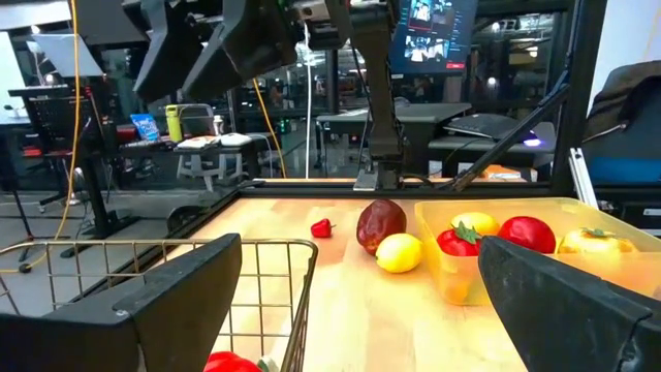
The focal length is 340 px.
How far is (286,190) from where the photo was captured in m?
0.821

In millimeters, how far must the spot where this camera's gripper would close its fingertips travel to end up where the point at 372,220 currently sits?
396

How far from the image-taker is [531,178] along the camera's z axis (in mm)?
913

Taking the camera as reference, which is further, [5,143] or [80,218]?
[5,143]

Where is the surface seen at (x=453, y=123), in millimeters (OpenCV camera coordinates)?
(440, -241, 1220)

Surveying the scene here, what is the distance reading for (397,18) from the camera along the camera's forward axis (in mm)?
567

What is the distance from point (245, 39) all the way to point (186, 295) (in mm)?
188

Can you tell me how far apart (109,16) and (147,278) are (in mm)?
3920

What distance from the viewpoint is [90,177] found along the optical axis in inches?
92.47

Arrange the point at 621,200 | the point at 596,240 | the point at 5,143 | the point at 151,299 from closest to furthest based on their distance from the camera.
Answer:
the point at 151,299
the point at 596,240
the point at 621,200
the point at 5,143

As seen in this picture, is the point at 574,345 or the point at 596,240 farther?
the point at 596,240

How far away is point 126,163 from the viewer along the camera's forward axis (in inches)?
133.95

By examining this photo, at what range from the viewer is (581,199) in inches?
25.07

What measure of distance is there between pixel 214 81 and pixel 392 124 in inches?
20.22

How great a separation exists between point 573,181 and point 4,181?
441.2cm

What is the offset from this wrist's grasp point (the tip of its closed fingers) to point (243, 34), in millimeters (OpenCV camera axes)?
(-68, -118, 102)

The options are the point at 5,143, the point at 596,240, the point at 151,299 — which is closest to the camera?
the point at 151,299

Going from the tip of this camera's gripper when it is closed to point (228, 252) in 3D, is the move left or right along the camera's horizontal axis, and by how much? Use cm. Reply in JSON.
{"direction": "left", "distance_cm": 3.9}

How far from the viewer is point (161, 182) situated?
134.17 inches

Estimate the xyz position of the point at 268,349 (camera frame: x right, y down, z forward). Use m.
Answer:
(-0.067, 0.162, 0.337)

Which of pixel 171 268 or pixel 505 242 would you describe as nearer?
pixel 171 268

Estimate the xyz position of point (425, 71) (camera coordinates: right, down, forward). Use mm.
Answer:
(376, -484, 1371)

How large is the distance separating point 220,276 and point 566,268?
0.285 ft

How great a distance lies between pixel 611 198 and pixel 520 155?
29.7cm

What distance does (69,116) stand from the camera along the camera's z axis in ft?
6.312

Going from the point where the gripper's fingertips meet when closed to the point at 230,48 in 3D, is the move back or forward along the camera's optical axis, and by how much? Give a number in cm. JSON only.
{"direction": "forward", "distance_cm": 9.6}

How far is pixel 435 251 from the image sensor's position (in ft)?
1.347
